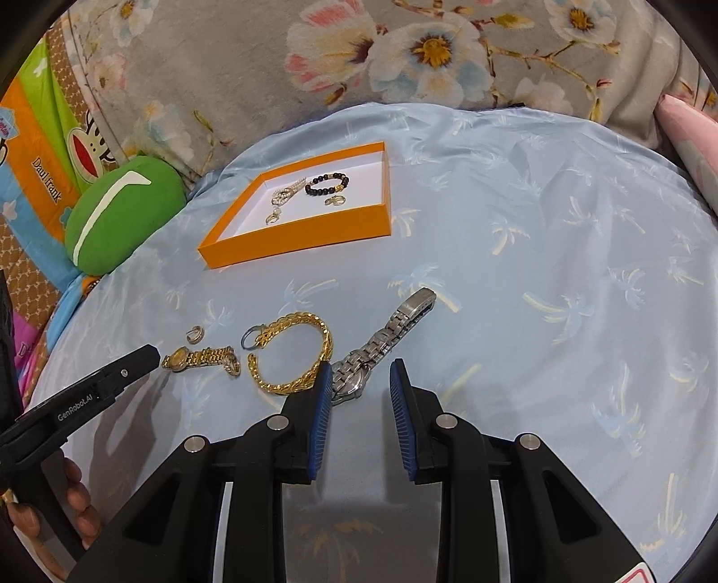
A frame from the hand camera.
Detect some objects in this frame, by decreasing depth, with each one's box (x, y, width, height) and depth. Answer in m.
1. orange box: [198, 142, 193, 127]; 0.248 m
2. ring: [186, 325, 19, 20]; 0.210 m
3. gold wristwatch: [162, 346, 79, 30]; 0.187 m
4. ring: [222, 352, 19, 25]; 0.174 m
5. silver wristwatch: [332, 287, 105, 118]; 0.147 m

